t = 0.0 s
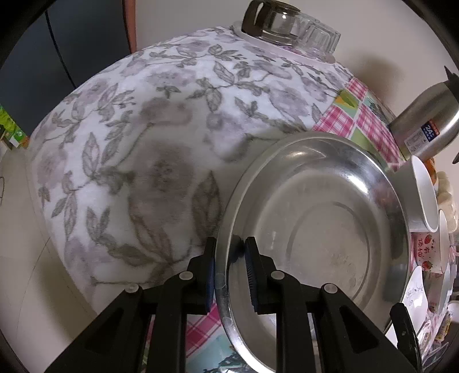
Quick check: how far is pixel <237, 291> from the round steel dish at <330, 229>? roughly 10 cm
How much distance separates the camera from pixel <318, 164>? roughly 15 cm
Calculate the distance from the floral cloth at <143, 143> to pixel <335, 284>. roughly 23 cm
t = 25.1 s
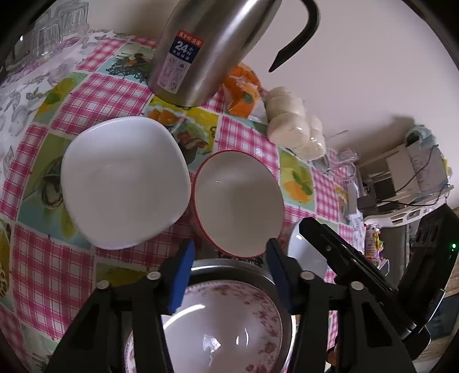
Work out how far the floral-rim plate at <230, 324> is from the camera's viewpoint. roughly 16 cm
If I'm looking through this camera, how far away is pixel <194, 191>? roughly 15 cm
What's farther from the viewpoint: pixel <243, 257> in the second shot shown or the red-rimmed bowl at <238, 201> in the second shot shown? the red-rimmed bowl at <238, 201> in the second shot shown
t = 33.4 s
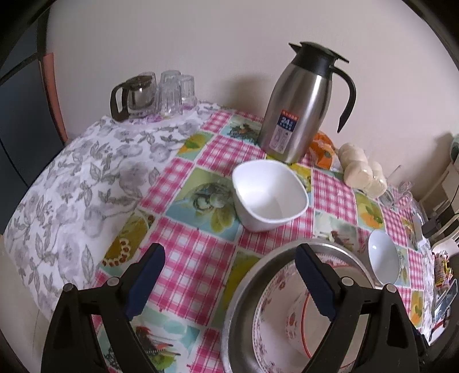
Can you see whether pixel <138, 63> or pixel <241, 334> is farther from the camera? pixel <138, 63>
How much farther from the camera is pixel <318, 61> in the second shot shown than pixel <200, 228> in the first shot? 16 cm
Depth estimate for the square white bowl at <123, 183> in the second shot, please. roughly 17 cm
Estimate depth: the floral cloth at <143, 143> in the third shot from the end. roughly 15 cm
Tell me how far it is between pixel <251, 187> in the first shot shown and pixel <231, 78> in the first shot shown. roughly 17 cm
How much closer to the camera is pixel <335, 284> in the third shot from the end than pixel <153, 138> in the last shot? 24 cm
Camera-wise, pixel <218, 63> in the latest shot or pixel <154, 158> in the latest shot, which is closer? pixel <154, 158> in the latest shot
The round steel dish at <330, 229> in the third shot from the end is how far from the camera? roughly 14 cm
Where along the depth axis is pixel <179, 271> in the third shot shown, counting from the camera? roughly 21 cm
